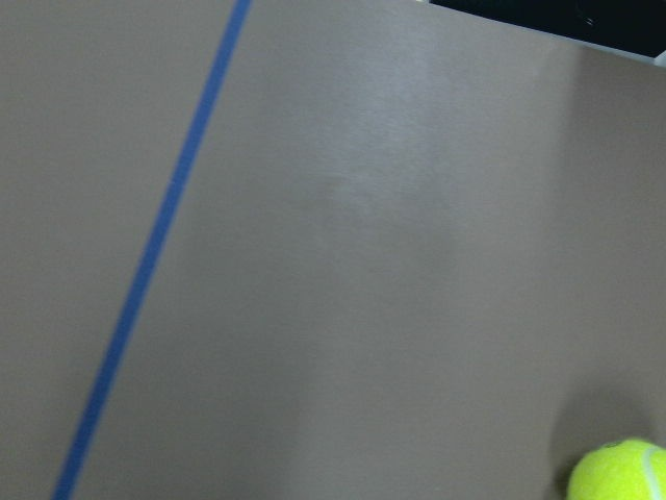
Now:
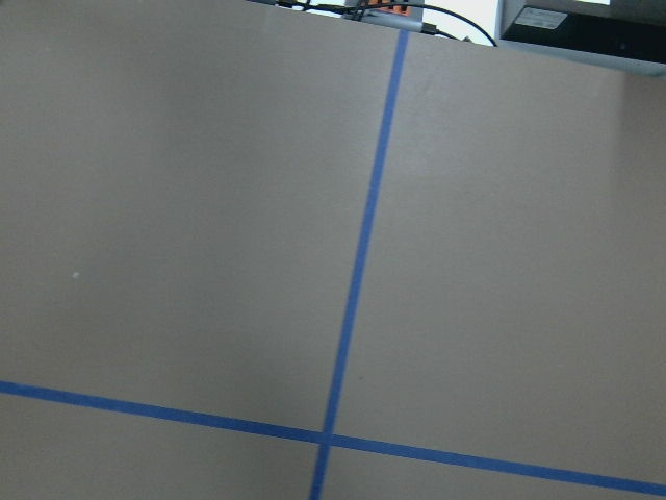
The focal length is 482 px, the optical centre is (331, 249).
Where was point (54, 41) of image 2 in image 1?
out of view
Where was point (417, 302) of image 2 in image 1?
[280, 369]
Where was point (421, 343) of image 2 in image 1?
[280, 431]
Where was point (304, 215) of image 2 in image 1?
[123, 229]
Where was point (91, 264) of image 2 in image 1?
out of view
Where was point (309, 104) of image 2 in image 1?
[150, 71]
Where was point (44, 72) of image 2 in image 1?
out of view
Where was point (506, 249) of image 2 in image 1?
[419, 296]
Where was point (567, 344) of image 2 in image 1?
[499, 443]
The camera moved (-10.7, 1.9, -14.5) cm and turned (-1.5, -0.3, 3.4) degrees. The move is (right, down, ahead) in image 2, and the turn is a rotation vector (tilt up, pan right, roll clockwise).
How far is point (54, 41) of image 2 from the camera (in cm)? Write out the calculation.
Same point in image 1: out of view, so can't triangulate
Estimated depth ≈ 46.5 cm
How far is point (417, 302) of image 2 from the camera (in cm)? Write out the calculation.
Same point in image 1: (280, 369)
Lens distortion: small
Without the rotation = (280, 369) rotated by (1.5, 0.3, -3.4) degrees = (290, 358)
Shift in x = 290 − 417 = -127 px
Pixels from centre = 290 − 331 = -41 px
Depth = (focal length × move right − pixels from centre × move ahead) / shift = (482 × (-10.7) − (-41) × (-14.5)) / (-127) = (-5157.4 − 594.5) / (-127) = -5751.9 / (-127) = 45.3 cm
